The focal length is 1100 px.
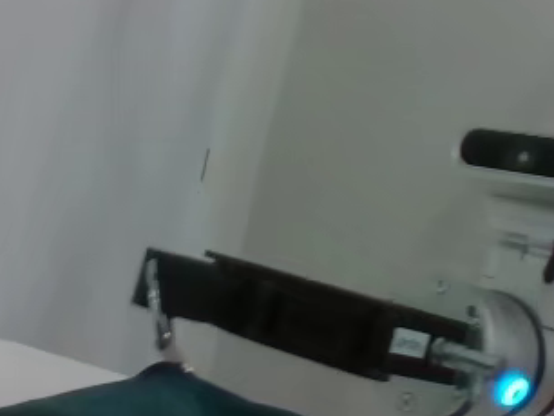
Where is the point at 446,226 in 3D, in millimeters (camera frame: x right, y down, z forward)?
(270, 30, 1756)

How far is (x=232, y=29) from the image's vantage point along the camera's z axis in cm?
136.6

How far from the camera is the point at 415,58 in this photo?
1744 millimetres

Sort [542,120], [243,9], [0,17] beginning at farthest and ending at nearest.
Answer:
[542,120], [243,9], [0,17]

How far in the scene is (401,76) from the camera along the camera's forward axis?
1.75 m

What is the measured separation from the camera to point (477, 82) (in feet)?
5.70

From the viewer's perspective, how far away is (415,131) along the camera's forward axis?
1753mm

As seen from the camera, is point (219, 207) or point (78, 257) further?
point (219, 207)

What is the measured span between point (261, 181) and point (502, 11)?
461mm

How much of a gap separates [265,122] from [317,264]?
25.8 centimetres

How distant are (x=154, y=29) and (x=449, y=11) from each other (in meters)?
0.77

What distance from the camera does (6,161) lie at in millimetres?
842

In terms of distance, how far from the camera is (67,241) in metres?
1.01

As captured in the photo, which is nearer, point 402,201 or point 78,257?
point 78,257

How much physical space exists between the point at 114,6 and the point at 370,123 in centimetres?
84.2

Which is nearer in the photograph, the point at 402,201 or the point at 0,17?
the point at 0,17

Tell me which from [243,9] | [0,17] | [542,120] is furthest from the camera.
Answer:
[542,120]

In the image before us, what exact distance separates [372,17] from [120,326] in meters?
0.74

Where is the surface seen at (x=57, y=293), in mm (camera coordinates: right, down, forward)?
(-204, 80, 1023)

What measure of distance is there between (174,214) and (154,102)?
217 millimetres

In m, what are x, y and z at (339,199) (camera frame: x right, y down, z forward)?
(0.100, -0.013, 1.772)

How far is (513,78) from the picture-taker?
1.73 m

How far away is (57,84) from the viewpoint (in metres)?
0.89
